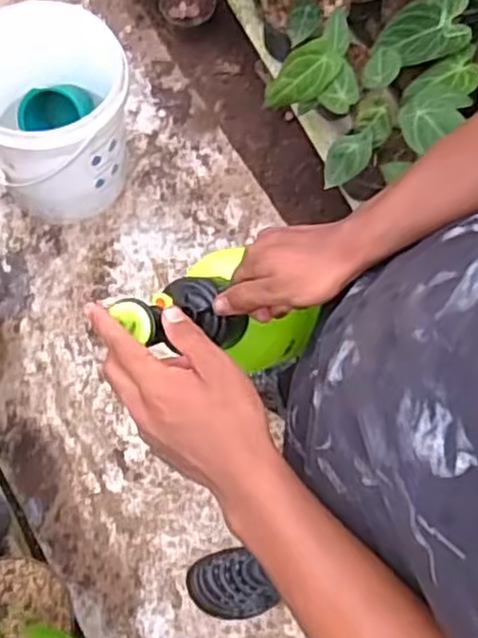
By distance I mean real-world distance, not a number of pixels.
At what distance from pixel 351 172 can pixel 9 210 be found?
79.1cm

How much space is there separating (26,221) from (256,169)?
1.782ft

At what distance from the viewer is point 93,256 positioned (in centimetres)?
157.6

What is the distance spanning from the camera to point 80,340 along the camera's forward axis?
1.500m

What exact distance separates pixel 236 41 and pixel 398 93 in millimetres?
619

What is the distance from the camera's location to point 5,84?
4.765 feet

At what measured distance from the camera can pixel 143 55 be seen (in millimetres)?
1794

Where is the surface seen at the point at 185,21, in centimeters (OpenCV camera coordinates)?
(-12.9, -72.7, 170.6)

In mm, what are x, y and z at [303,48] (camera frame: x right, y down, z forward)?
(111, -464, 1214)

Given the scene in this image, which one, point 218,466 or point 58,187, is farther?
point 58,187

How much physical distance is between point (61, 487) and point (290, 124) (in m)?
0.984

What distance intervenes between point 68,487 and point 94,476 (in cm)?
5.5

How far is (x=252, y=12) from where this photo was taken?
1.496 m

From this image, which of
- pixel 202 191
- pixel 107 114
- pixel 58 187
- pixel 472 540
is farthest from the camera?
pixel 202 191

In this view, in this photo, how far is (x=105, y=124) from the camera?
1317mm

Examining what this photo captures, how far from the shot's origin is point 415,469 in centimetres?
38.7

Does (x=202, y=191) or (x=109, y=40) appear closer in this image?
(x=109, y=40)

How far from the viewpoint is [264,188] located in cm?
165.5

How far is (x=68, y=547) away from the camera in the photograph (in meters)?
1.378

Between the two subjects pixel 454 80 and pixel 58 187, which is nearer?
pixel 454 80

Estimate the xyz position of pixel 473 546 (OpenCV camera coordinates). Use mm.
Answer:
(104, 101, 336)

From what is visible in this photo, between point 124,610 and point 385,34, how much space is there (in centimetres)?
118.9

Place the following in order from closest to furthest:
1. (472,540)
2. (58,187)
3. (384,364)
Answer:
(472,540) < (384,364) < (58,187)
